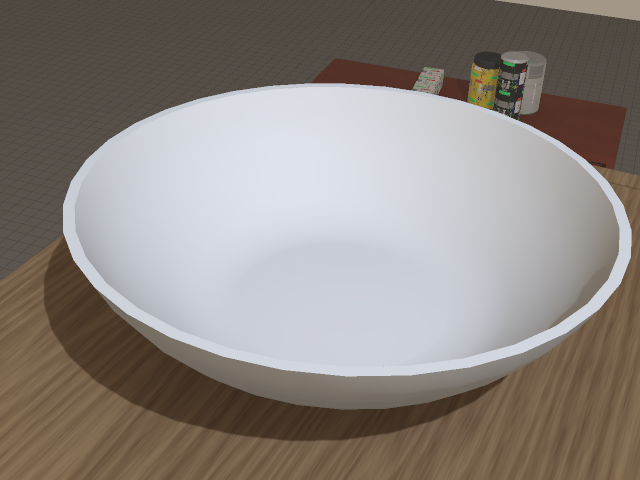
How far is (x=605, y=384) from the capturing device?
0.822 ft

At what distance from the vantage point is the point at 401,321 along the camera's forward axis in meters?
0.264

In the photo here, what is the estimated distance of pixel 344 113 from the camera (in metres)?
0.314

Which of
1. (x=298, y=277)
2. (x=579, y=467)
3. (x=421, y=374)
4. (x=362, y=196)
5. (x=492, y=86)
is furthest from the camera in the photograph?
(x=492, y=86)

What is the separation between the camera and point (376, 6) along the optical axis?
4104mm

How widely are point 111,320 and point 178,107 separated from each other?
7.3 centimetres

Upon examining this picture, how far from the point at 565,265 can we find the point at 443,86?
1.752 metres

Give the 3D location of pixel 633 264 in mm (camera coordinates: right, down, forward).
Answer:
(102, 8, 301)

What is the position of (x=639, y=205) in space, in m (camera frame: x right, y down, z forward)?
(0.115, -0.012, 0.333)

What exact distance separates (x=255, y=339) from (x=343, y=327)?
0.025 metres

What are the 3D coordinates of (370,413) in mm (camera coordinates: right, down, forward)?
(13, 45, 238)

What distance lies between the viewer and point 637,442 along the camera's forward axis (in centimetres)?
23.2

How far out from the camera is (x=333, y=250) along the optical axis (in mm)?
294

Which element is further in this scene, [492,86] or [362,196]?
[492,86]

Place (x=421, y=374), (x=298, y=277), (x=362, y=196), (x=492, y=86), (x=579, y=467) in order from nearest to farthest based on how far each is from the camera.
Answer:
(x=421, y=374)
(x=579, y=467)
(x=298, y=277)
(x=362, y=196)
(x=492, y=86)

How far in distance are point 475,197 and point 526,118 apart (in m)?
1.606

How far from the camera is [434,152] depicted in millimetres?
307

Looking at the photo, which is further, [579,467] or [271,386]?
[579,467]

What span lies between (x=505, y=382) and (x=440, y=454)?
1.34 inches

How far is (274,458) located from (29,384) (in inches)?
2.73

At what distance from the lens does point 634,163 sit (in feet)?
9.552

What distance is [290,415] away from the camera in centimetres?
23.6

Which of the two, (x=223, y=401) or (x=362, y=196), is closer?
(x=223, y=401)
